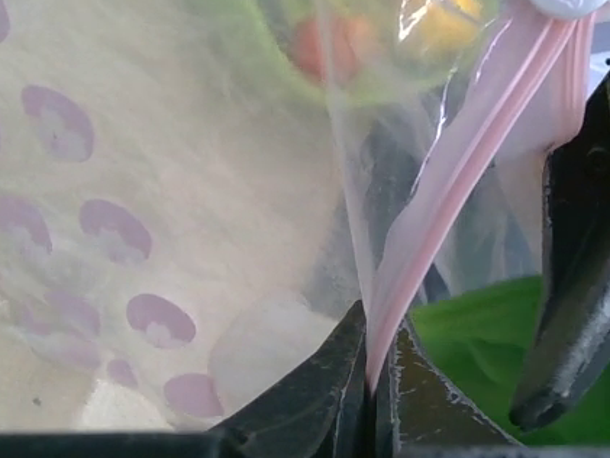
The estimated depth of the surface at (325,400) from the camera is 9cm.
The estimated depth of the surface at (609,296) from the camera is 8cm.
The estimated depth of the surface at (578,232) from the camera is 12cm.
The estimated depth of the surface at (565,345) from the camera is 9cm.
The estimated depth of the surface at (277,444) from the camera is 7cm.
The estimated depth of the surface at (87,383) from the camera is 38cm.
